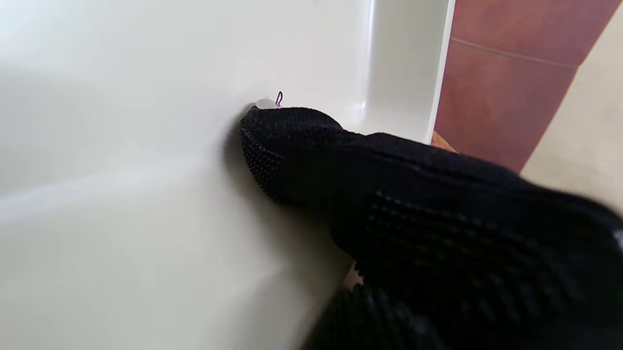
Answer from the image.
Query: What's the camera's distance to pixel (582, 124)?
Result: 18.8 inches.
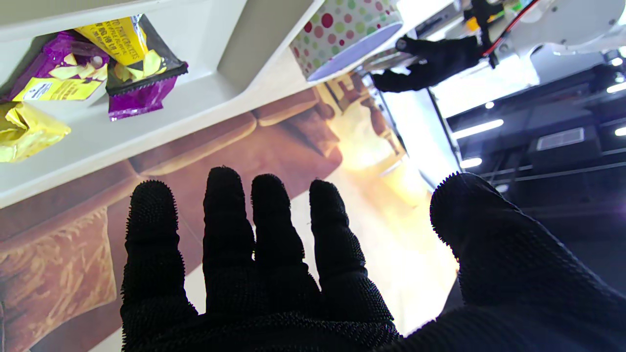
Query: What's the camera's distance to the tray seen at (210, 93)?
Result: 13.3 inches.
